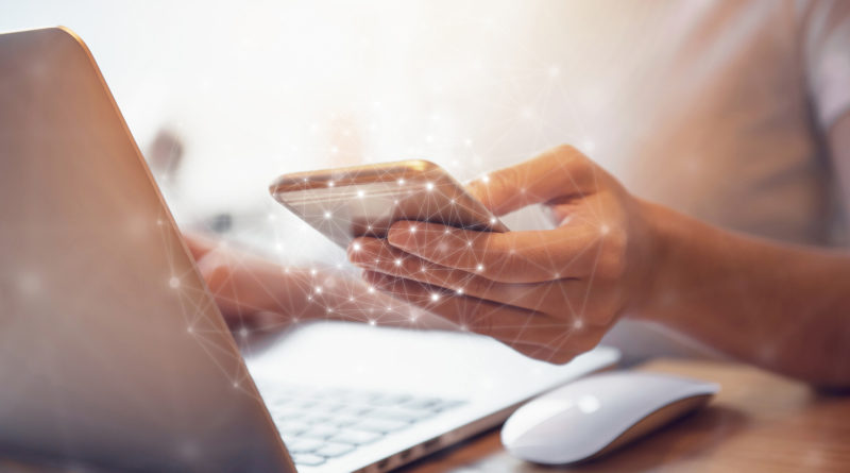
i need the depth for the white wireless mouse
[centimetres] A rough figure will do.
36
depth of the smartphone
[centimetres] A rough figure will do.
31
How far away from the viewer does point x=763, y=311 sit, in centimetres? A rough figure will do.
51
